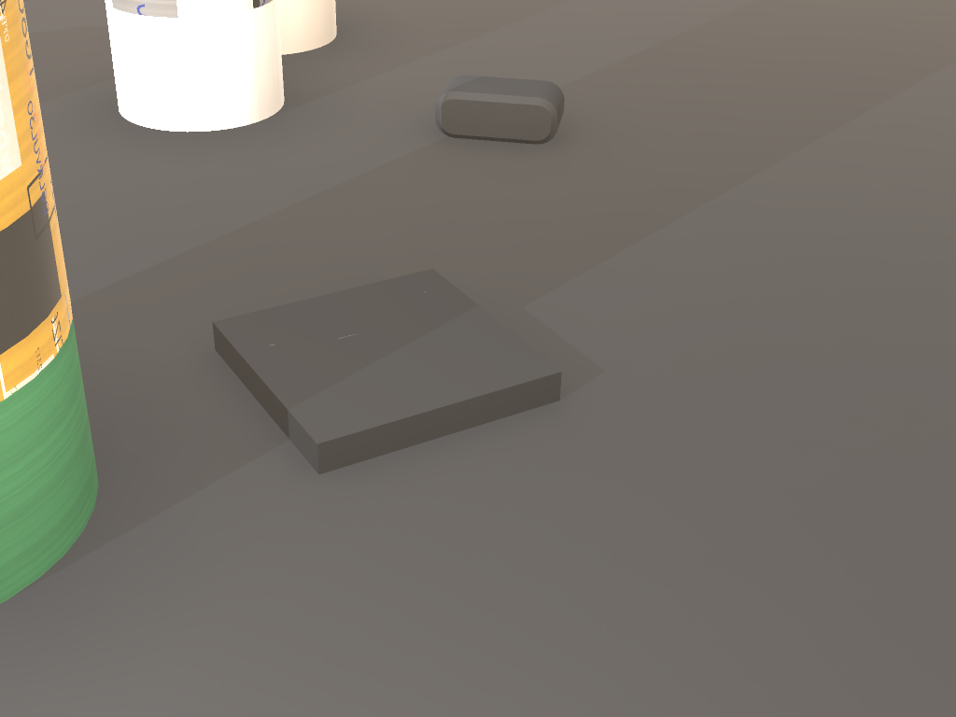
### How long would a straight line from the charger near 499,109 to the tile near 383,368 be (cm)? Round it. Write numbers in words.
seventeen centimetres

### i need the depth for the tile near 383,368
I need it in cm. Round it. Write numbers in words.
thirty-one centimetres

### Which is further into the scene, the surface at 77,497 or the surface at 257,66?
the surface at 257,66

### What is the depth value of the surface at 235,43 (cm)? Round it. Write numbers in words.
forty-five centimetres

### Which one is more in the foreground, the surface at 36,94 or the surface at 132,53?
the surface at 36,94

